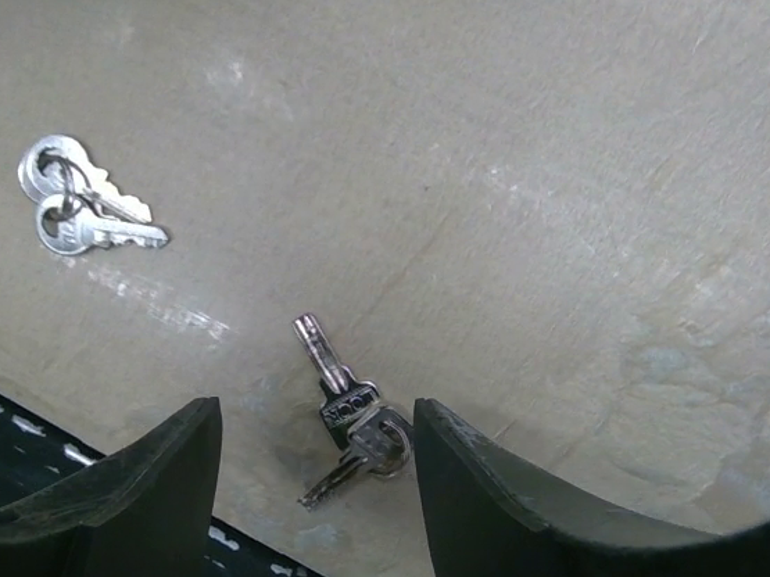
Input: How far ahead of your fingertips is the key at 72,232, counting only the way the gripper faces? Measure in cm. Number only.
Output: 5.7
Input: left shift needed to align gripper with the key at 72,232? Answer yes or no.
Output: yes
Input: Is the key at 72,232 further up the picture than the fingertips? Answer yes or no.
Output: yes
